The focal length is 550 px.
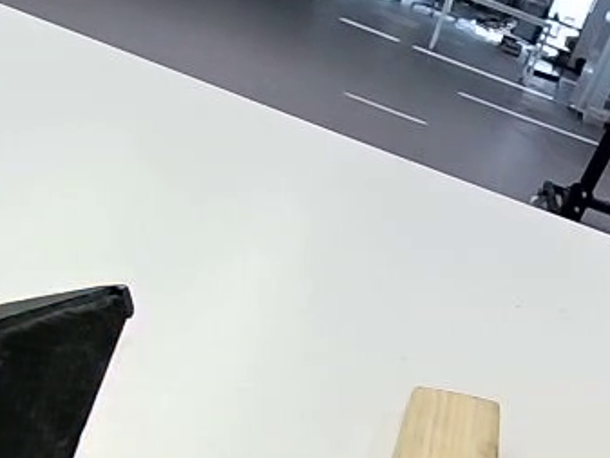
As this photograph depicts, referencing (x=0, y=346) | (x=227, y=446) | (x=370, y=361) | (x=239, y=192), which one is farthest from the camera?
(x=239, y=192)

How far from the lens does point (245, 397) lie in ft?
0.707

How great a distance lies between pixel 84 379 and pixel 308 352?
16.1 cm

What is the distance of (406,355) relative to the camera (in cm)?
25.5

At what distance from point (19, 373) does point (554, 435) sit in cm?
22.1

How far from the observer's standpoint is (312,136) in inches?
18.83

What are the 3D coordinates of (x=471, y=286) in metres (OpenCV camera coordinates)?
(0.102, 0.036, 0.325)

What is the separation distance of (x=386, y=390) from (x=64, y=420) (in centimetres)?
16.7

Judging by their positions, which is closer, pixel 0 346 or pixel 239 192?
pixel 0 346

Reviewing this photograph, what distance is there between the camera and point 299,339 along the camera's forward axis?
25.1cm

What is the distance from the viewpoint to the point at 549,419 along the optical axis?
0.235 meters

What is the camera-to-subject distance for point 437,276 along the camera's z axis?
12.90 inches

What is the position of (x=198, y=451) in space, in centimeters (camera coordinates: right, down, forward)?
(-3.5, 7.5, 19.1)

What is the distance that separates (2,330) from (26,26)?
1.764 ft

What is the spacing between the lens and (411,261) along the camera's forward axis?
1.097 feet

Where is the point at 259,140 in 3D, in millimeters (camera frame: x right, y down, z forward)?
(-33, -68, 444)

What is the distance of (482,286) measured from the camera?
328 millimetres

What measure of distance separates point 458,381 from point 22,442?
204 mm

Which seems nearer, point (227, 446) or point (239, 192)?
point (227, 446)

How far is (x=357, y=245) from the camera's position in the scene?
13.28 inches

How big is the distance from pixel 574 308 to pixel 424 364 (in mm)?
140

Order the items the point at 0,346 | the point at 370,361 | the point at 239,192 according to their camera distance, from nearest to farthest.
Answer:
the point at 0,346 → the point at 370,361 → the point at 239,192
